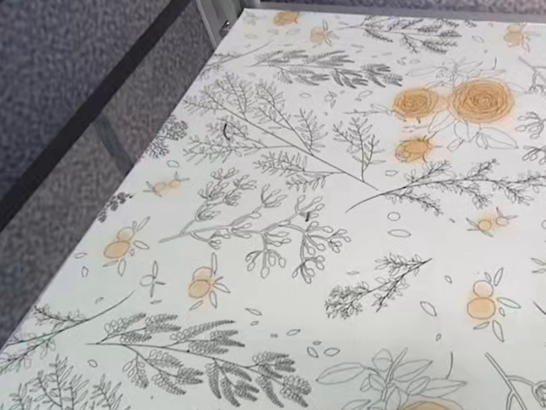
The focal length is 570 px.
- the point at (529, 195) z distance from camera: 27.6 cm
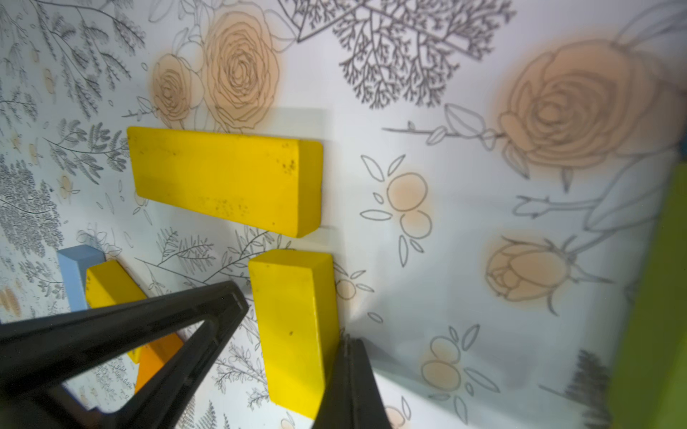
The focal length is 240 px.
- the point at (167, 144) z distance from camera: 9.6 cm
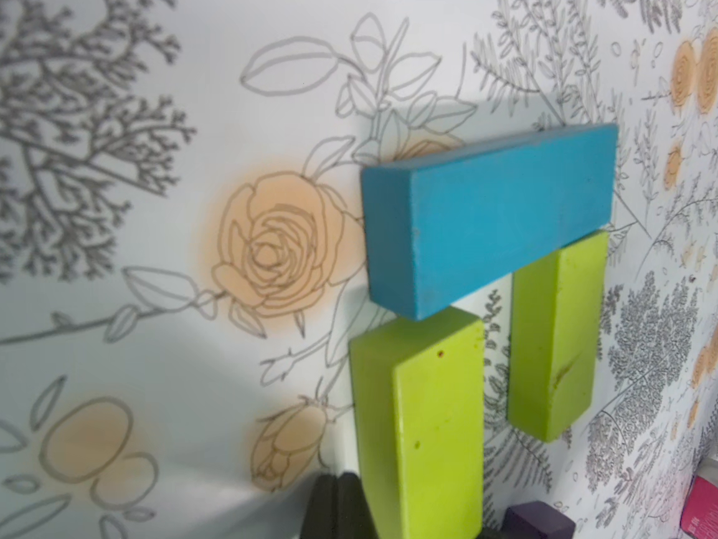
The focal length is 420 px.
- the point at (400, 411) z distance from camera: 8.8 cm
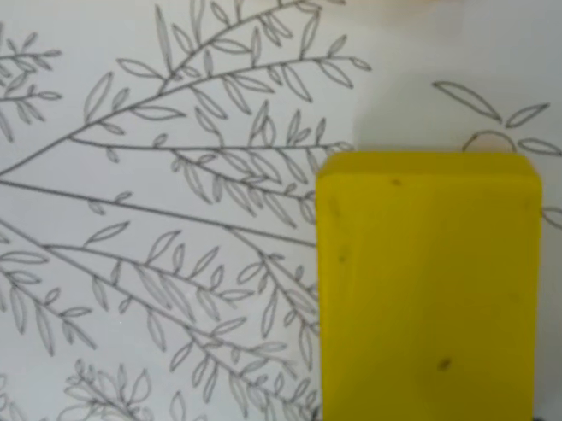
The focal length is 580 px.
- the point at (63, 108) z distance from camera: 10.6 cm
